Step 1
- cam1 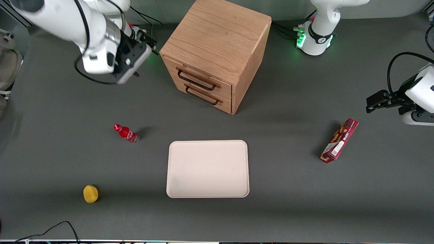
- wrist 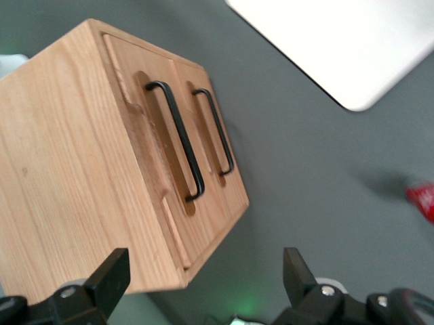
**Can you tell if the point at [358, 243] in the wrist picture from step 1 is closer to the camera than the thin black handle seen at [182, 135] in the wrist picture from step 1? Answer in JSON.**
{"value": false}

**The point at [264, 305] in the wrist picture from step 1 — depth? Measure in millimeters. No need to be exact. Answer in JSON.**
{"value_mm": 653}

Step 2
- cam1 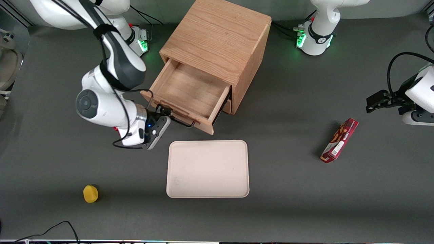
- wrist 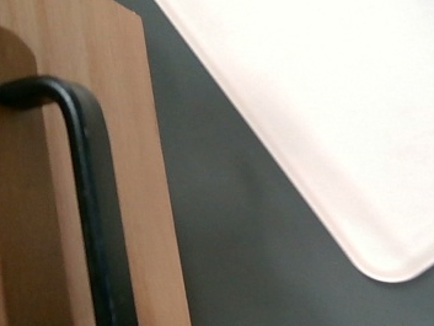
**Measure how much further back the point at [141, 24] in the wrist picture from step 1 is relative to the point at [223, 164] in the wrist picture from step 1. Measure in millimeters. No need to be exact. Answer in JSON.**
{"value_mm": 119}

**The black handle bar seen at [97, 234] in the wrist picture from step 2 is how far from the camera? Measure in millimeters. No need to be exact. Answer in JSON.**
{"value_mm": 148}

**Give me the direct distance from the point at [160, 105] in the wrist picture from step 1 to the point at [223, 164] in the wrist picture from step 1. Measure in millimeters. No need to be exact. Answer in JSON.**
{"value_mm": 196}

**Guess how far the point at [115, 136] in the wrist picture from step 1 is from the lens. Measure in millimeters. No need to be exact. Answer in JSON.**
{"value_mm": 301}

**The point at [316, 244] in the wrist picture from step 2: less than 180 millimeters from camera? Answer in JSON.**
{"value": false}

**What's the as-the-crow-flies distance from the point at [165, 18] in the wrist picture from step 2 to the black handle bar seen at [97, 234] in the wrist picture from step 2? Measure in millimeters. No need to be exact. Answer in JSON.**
{"value_mm": 335}

